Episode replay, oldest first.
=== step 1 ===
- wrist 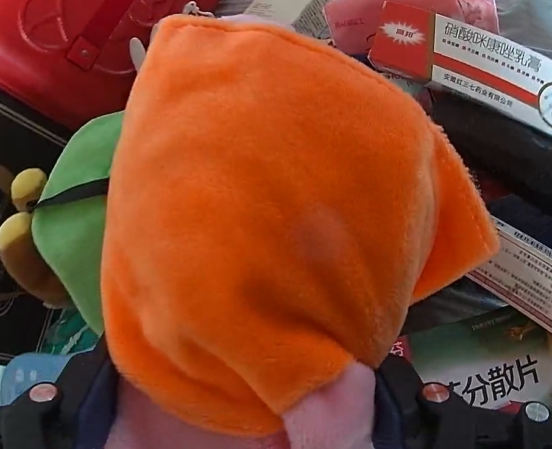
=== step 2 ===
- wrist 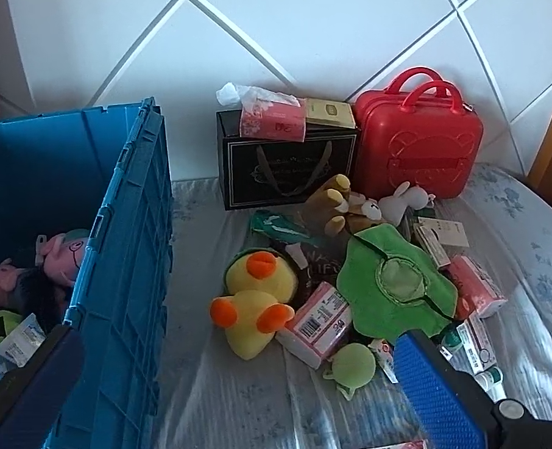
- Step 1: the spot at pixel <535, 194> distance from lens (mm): 163
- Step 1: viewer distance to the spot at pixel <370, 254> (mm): 80
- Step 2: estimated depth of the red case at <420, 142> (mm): 716
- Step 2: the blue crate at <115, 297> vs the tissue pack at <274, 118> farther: tissue pack
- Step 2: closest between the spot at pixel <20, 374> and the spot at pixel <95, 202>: spot at pixel <20, 374>
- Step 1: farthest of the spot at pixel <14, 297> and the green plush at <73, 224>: spot at pixel <14, 297>
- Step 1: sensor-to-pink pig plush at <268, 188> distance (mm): 77
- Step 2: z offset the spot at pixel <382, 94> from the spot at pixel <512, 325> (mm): 123
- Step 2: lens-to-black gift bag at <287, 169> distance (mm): 738
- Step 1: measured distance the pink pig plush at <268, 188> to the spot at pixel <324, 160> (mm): 14
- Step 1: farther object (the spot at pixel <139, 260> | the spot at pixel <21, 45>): spot at pixel <21, 45>
